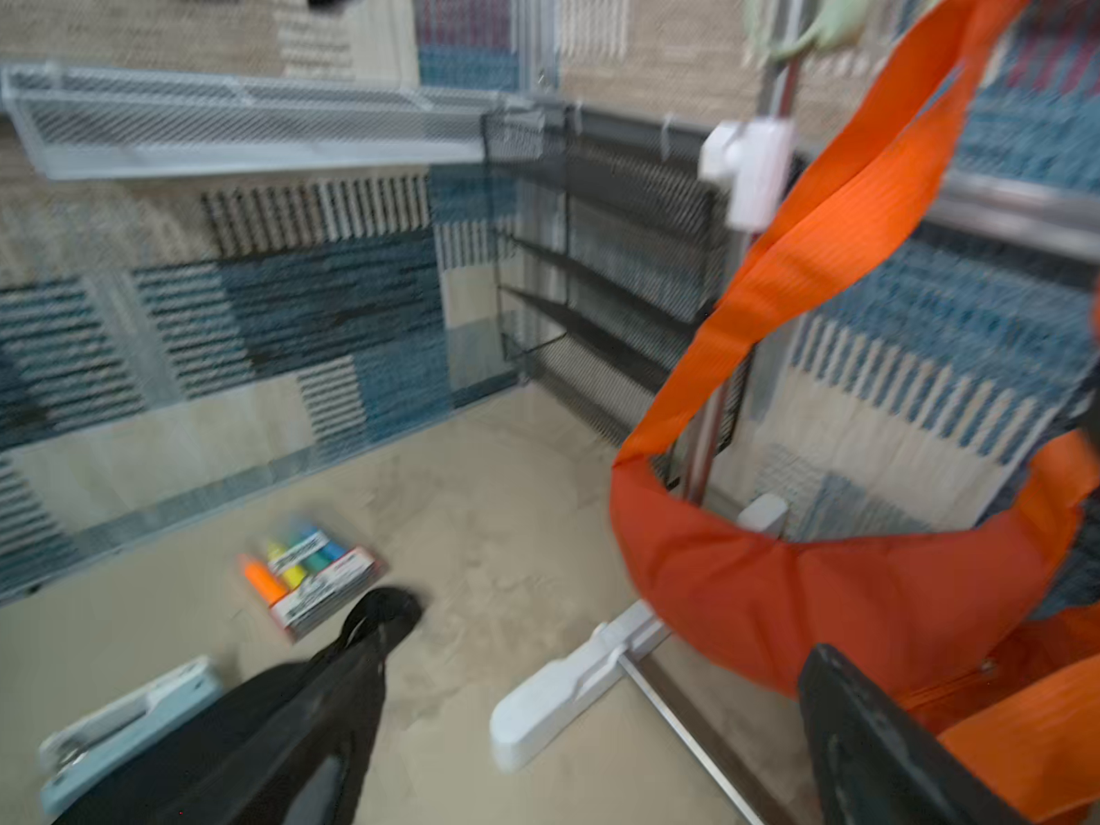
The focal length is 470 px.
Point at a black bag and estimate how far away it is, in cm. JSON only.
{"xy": [264, 763], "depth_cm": 6.5}
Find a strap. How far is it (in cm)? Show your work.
Position in the image: (855, 205)
Edges: (783, 204), (871, 268)
Span in the image = sqrt((871 - 783)**2 + (268 - 204)**2) = 109 px
True span ~ 5.0 cm
Depth = focal length * true span / span in the image = 470 * 5.0 / 109 = 21.6 cm
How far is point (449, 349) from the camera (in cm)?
73.8
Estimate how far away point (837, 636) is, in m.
0.317
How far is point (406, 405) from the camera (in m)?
0.728
